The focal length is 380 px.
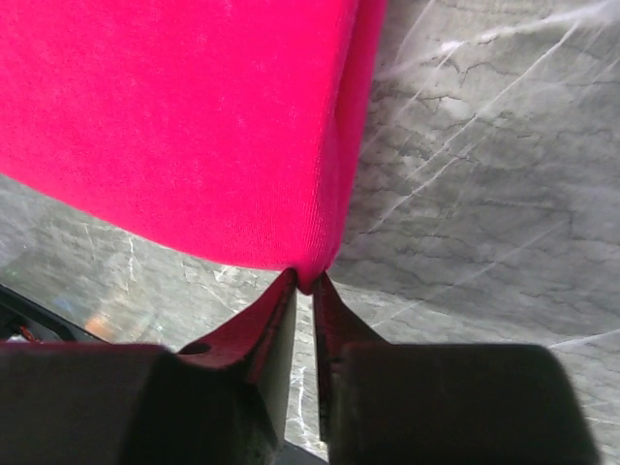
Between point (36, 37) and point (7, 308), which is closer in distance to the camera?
point (36, 37)

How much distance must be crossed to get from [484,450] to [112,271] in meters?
0.257

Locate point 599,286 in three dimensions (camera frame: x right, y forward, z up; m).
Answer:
(0.080, 0.107, -0.016)

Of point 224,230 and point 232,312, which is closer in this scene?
point 224,230

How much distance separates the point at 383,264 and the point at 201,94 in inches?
3.22

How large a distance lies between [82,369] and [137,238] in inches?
7.21

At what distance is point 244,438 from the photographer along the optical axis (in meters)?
0.069

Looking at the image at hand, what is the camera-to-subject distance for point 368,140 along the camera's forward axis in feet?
0.351

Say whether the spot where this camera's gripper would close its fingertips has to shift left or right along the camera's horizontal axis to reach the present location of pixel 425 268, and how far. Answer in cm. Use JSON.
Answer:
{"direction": "right", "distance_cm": 4.2}

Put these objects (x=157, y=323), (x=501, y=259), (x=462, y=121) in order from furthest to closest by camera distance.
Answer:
(x=157, y=323) > (x=501, y=259) > (x=462, y=121)

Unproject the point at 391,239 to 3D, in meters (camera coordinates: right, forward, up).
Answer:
(0.025, 0.128, -0.003)

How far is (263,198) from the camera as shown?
0.129m

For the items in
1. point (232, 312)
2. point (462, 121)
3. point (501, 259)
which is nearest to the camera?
point (462, 121)

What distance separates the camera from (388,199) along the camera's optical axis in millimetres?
117

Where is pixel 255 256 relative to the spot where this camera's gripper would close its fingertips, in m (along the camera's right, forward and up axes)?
(-0.020, 0.003, 0.008)

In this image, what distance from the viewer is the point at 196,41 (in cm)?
10.0

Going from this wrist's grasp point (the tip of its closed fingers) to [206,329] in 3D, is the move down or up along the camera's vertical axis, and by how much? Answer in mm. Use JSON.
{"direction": "down", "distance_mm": 44}

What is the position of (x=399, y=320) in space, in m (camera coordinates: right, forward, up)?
(0.033, 0.154, -0.036)

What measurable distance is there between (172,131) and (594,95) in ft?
0.380

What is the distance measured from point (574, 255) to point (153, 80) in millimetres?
132

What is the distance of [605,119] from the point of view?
8.1cm

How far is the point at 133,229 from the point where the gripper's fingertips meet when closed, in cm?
8.8

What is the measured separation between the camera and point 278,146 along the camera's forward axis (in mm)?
113

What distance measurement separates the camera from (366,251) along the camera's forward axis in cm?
13.6

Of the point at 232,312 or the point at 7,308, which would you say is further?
the point at 7,308

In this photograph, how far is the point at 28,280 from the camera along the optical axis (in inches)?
13.14
